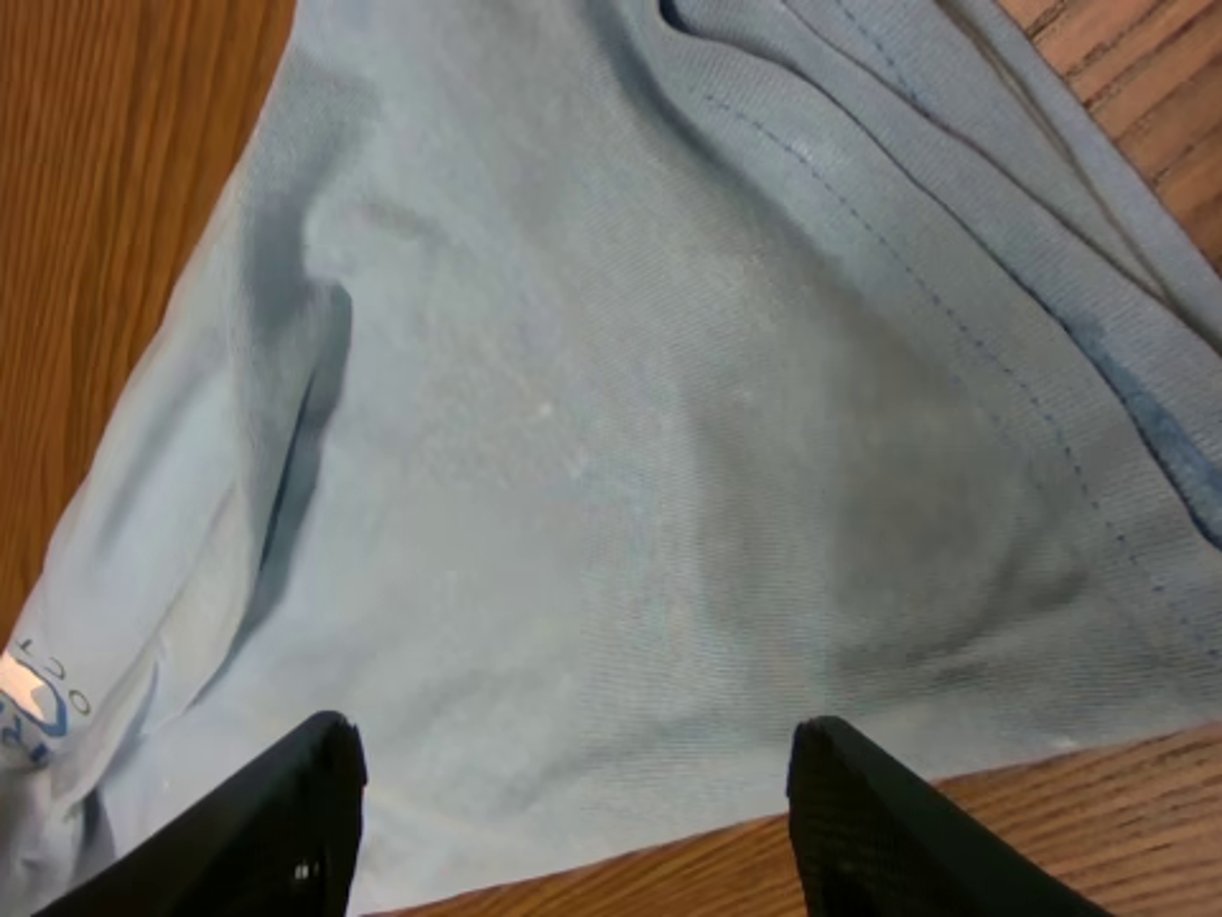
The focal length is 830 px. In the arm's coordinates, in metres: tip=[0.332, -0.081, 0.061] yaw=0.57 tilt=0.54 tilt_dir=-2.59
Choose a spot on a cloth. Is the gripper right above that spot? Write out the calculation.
Cloth: pixel (714, 403)
Spot straight below the gripper: (775, 511)
Offset right in the picture ≈ -0.013 m
Offset up in the picture ≈ 0.018 m
Picture right, in the arm's axes = (cos(yaw), sin(yaw)) = (cos(0.57), sin(0.57)) = (0.842, 0.540)
Picture up, in the arm's axes = (-sin(yaw), cos(yaw)) = (-0.540, 0.842)
Move = offset right · picture right + offset up · picture up = -0.013 · (0.842, 0.540) + 0.018 · (-0.540, 0.842) = (-0.021, 0.008) m
Target = tip + move = (0.332, -0.081) + (-0.021, 0.008) = (0.311, -0.073) m
Length of the move = √((-0.021)² + 0.008²) = 0.022 m
Lined up (within 0.02 m)? 0.022 ≥ 0.02, so no
